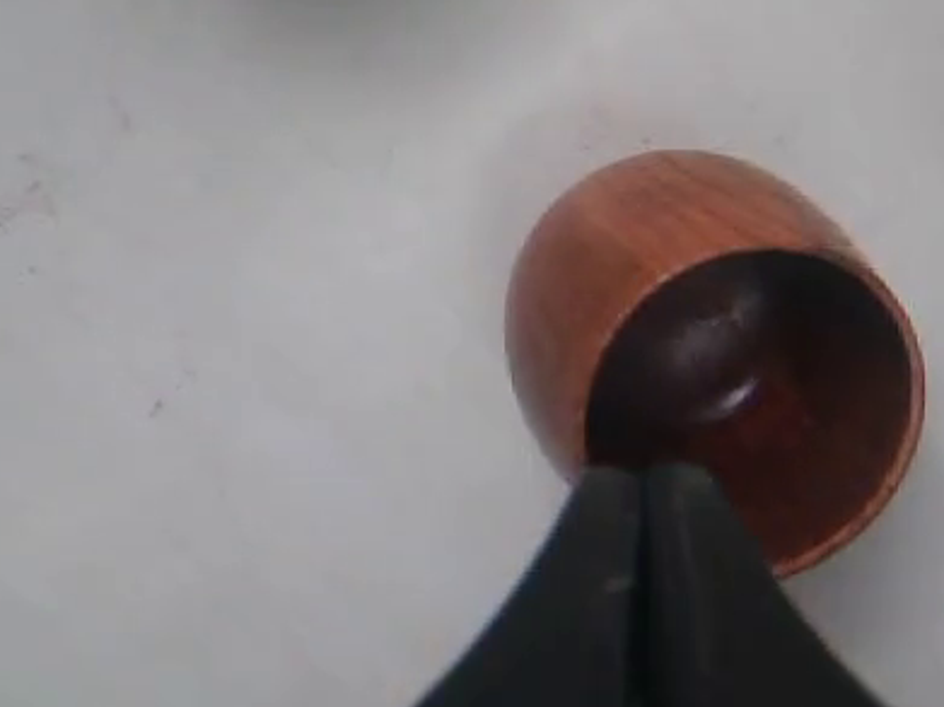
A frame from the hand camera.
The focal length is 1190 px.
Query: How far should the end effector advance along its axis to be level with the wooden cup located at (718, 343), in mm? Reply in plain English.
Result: Measured along the approach axis, the fingertips are short of the wooden cup located at (718, 343) by 140 mm.
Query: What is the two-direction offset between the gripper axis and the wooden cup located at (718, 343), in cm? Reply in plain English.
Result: The in-plane displacement from the gripper axis to the wooden cup located at (718, 343) amounts to 1.7 cm to the right and 4.5 cm down.
